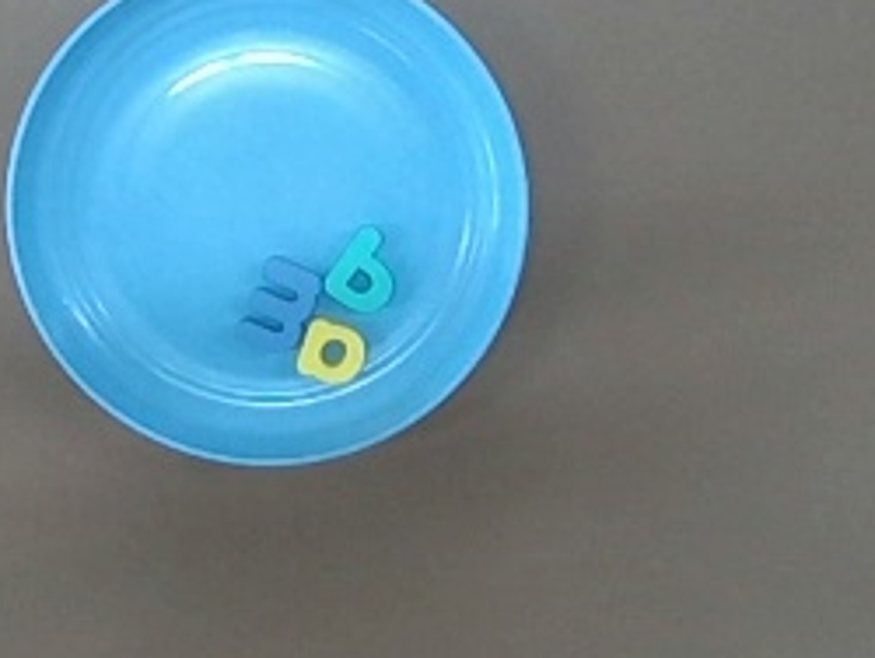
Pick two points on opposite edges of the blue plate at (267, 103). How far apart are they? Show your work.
Real span ≈ 19.6 cm
Opposite edges: (8, 208), (526, 208)
Span in pixels = 526 - 8 = 518 px
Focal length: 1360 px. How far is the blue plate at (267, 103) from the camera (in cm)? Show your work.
Distance from the camera = focal length × real span / span in pixels = 1360 × 19.6 / 518 = 51.5 cm
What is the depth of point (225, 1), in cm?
51.4
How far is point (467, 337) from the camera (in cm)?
52.0
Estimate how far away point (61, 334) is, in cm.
52.2
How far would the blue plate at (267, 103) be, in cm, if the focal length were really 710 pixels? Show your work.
Distance from the camera = focal length × real span / span in pixels = 710 × 19.6 / 518 = 26.9 cm
